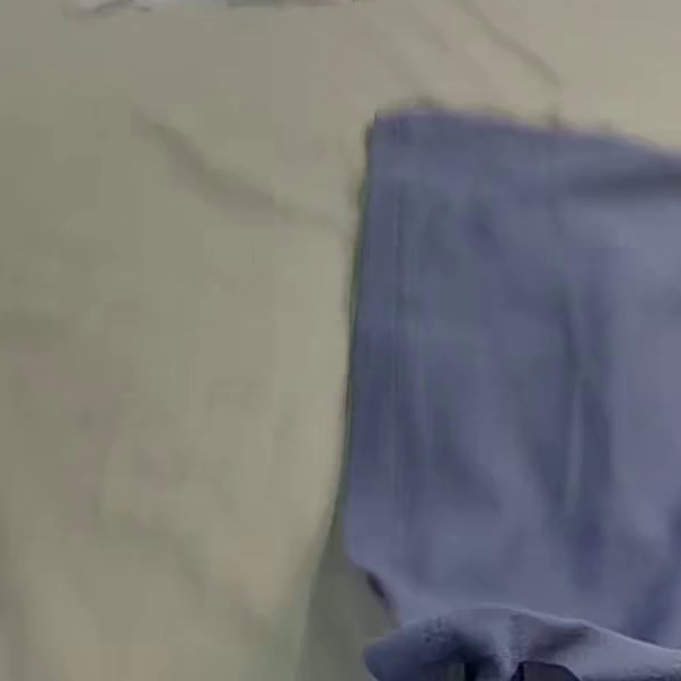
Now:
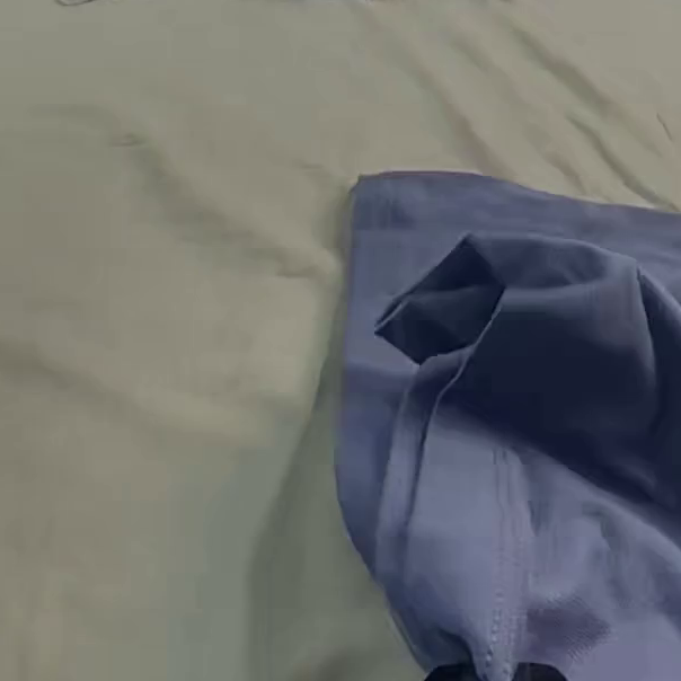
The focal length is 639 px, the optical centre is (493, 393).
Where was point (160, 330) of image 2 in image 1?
[195, 257]
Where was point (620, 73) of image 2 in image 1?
[568, 51]
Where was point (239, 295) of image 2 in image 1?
[254, 231]
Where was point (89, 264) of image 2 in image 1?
[132, 216]
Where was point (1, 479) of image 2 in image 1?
[76, 364]
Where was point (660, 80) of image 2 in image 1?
[604, 54]
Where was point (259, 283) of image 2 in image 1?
[270, 221]
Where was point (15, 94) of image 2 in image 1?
[43, 93]
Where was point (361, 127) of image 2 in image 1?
[343, 106]
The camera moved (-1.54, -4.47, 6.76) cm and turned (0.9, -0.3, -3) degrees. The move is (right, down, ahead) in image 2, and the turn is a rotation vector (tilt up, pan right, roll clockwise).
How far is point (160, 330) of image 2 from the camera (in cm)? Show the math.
Match in image 1: (195, 257)
Lens distortion: too large to triangulate
Estimated depth ≈ 21.3 cm
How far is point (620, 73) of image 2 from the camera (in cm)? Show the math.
Match in image 1: (568, 51)
Lens distortion: too large to triangulate
Estimated depth ≈ 47.2 cm
